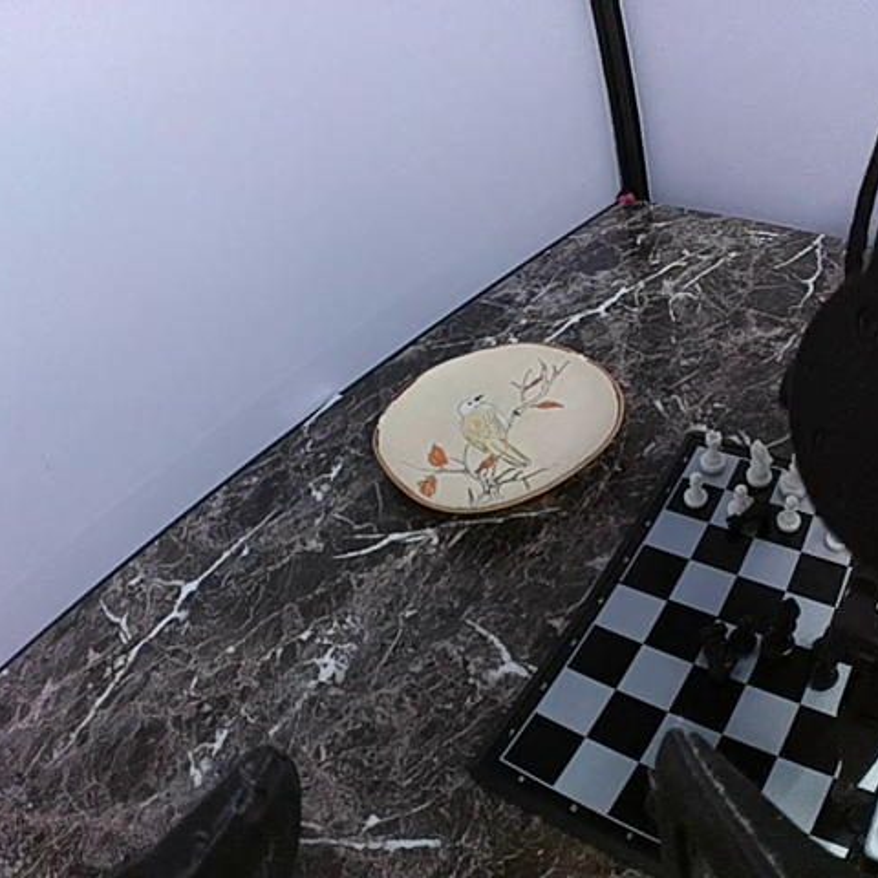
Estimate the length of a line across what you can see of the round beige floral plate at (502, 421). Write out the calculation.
True span ≈ 19.5 cm
Edge pixels: (384, 469), (615, 383)
Span in pixels = √((615 − 384)² + (469 − 383)²) = 246 px
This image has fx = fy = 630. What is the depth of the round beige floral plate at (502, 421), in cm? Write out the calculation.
Distance from the camera = focal length × true span ÷ span in pixels = 630 × 19.5 ÷ 246 = 49.9 cm
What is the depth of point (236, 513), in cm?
52.5
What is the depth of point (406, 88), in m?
0.580
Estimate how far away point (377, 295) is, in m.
0.648
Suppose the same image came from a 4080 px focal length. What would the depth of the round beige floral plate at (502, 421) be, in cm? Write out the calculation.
Distance from the camera = focal length × true span ÷ span in pixels = 4080 × 19.5 ÷ 246 = 323.4 cm
